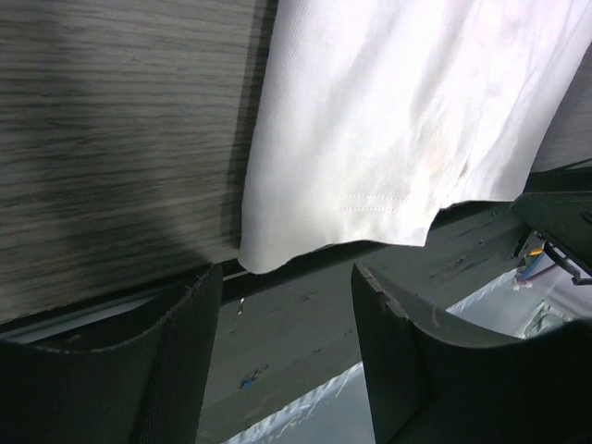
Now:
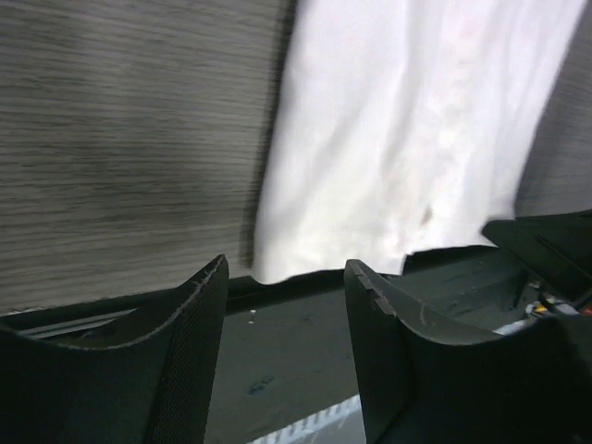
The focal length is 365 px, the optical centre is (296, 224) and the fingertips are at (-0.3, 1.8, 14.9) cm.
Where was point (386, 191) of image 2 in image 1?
[415, 140]
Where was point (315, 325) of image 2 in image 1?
[315, 303]
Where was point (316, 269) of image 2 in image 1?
[322, 245]
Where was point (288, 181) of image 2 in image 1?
[290, 131]
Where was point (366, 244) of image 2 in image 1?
[386, 210]
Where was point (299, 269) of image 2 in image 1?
[300, 248]
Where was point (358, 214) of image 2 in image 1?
[378, 171]
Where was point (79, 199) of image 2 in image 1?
out of view
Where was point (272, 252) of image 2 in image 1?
[267, 229]
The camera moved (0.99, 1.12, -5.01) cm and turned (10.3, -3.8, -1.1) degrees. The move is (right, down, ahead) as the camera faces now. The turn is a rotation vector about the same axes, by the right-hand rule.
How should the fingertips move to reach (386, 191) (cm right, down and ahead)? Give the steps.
In image 1: (415, 140)
Lens distortion: small
With the camera's turn undone = (415, 140) rotated by (-10.3, 3.8, 1.1) degrees = (440, 208)
Parallax in x = 440 - 386 = 54 px
Pixels from centre = 440 - 296 = 144 px
Depth = (focal length · move right - pixels from centre · move ahead) / parallax = (365 · 0.99 - 144 · (-5.01)) / 54 = (361.35 - (-721.44)) / 54 = 1082.79 / 54 = 20.1 cm
Right of the camera = (x - centre x) · depth / focal length = (386 - 296) · 20.1 / 365 = 5.0 cm
Down from the camera = (y - centre y) · depth / focal length = (191 - 224) · 20.1 / 365 = -1.8 cm
Offset = (right, down, depth) - fingertips = (5.0, -1.8, 20.1) - (-0.3, 1.8, 14.9) = (5.3, -3.6, 5.2) cm
Between the fingers? no
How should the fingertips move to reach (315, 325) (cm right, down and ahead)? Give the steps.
In image 1: (315, 303)
Lens distortion: small
With the camera's turn undone = (315, 303) rotated by (-10.3, 3.8, 1.1) degrees = (339, 377)
Parallax in y = 377 - 325 = 52 px
Pixels from centre = 377 - 224 = 153 px
Depth = (focal length · move down - pixels from centre · move ahead) / parallax = (365 · 1.12 - 153 · (-5.01)) / 52 = (408.8 - (-766.53)) / 52 = 1175.33 / 52 = 22.6 cm
Right of the camera = (x - centre x) · depth / focal length = (315 - 296) · 22.6 / 365 = 1.2 cm
Down from the camera = (y - centre y) · depth / focal length = (325 - 224) · 22.6 / 365 = 6.3 cm
Offset = (right, down, depth) - fingertips = (1.2, 6.3, 22.6) - (-0.3, 1.8, 14.9) = (1.5, 4.5, 7.7) cm
Between the fingers? no
